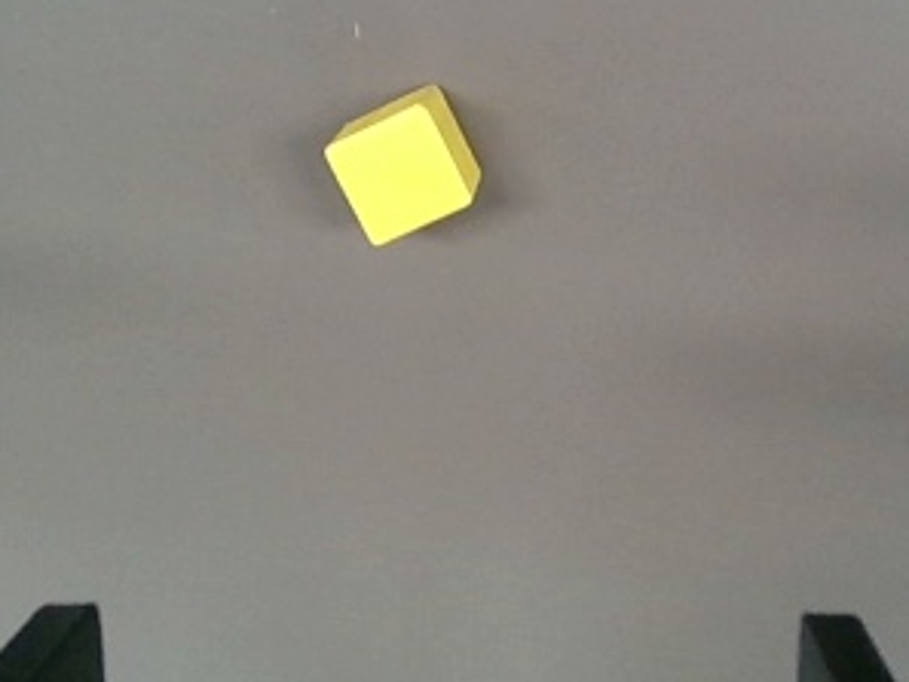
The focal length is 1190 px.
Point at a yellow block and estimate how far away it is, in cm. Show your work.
Position in the image: (399, 160)
Endpoints: (345, 197), (463, 138)
Apparent size = √((463 - 345)² + (197 - 138)²) = 132 px
Real size ≈ 5.7 cm
Depth = focal length · real size / apparent size = 1190 · 5.7 / 132 = 51.4 cm
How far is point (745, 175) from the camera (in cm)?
55.8
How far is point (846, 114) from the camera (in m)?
0.549
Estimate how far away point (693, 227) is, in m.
0.566
